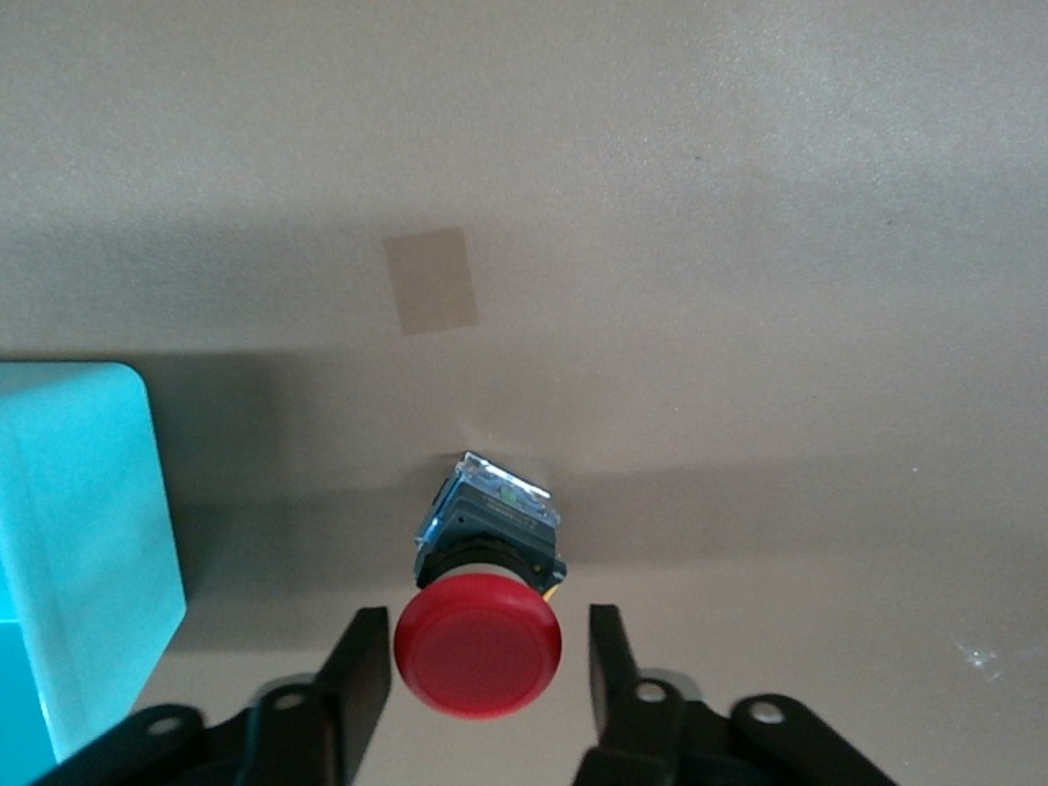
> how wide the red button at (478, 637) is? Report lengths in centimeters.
3.7 cm
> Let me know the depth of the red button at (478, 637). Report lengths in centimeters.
13.7 cm
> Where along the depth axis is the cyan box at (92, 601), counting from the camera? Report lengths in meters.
0.163 m
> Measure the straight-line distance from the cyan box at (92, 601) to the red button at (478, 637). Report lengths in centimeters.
10.6 cm
